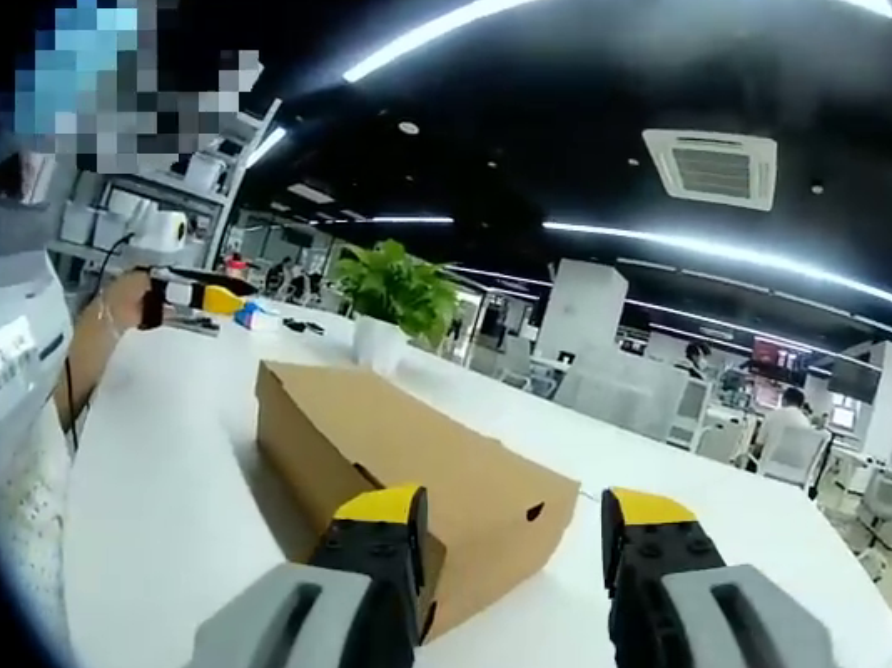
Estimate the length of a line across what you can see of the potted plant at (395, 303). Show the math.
True size ≈ 26.2 cm
Edge pixels: (357, 312), (455, 290)
Size in the image = √((455 - 357)² + (312 - 290)²) = 100 px
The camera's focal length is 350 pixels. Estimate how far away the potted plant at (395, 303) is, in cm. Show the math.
Depth = focal length · true size / size in the image = 350 · 26.2 / 100 = 91.7 cm
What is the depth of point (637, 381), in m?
1.199
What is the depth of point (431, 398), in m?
0.767
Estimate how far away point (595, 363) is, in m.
1.307
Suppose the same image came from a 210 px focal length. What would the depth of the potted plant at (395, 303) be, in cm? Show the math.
Depth = focal length · true size / size in the image = 210 · 26.2 / 100 = 55.0 cm
